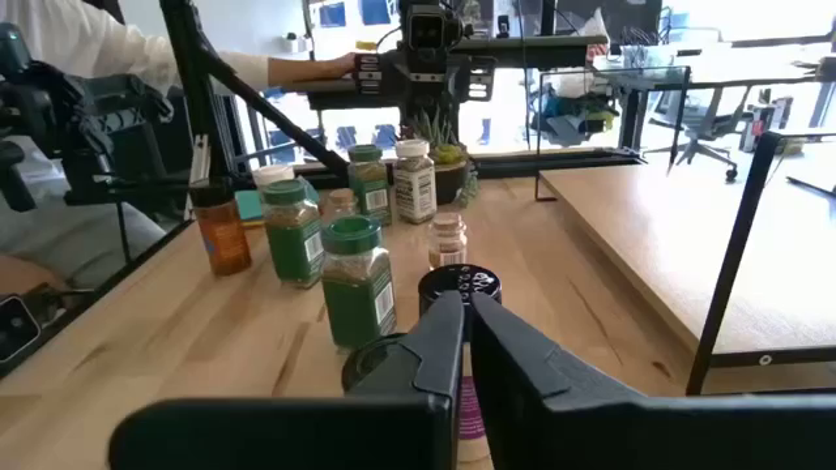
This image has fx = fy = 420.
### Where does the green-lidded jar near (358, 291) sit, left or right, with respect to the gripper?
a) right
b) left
b

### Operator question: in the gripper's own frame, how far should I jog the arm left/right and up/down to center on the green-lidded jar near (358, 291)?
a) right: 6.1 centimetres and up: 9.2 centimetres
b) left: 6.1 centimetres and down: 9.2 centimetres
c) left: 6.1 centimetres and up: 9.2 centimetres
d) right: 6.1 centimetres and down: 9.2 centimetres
b

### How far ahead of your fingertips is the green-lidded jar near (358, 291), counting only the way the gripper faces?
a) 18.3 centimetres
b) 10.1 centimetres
a

